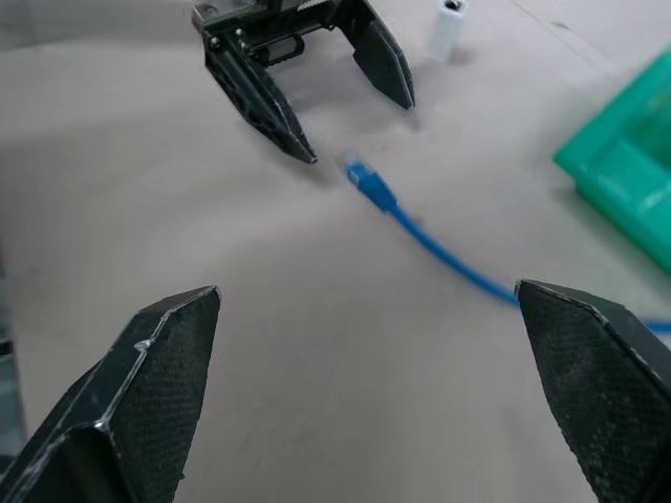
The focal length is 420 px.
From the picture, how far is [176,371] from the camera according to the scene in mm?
75

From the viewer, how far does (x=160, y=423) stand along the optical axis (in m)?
0.068

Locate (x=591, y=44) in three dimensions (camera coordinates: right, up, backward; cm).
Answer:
(20.1, 15.9, -31.3)

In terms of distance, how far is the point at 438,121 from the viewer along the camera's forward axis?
248 mm

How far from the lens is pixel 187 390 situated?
3.12 inches

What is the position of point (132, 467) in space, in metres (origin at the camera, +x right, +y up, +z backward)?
(-0.029, -0.032, -0.061)

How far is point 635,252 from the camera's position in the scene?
20.5cm

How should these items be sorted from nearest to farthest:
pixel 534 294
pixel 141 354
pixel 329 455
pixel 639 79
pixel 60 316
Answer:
pixel 141 354
pixel 534 294
pixel 329 455
pixel 60 316
pixel 639 79

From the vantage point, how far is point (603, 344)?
0.229 feet

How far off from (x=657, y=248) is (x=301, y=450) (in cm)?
18.8

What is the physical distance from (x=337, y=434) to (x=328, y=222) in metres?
0.101

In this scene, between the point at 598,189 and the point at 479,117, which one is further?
the point at 479,117

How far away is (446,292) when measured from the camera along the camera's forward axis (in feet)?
0.599

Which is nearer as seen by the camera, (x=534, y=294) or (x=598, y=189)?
(x=534, y=294)

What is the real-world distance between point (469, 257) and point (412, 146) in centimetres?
7.6

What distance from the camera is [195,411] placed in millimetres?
83

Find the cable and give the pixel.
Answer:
(451,258)

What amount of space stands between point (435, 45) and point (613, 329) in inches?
10.07
